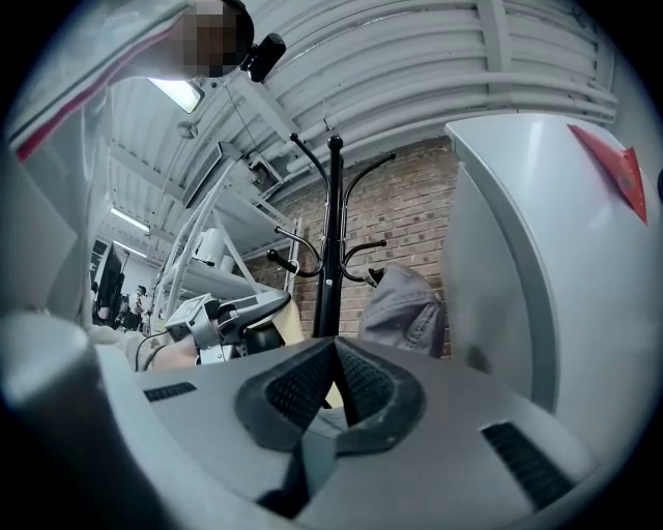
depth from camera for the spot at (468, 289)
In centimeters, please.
roughly 28.9 centimeters
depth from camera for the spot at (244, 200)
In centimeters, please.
roughly 78.9 centimeters
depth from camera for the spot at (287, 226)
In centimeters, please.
roughly 104.9 centimeters
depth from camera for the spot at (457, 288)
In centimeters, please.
roughly 38.3 centimeters
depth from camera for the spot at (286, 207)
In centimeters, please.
roughly 147.6 centimeters
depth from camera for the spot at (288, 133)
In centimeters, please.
roughly 109.6 centimeters
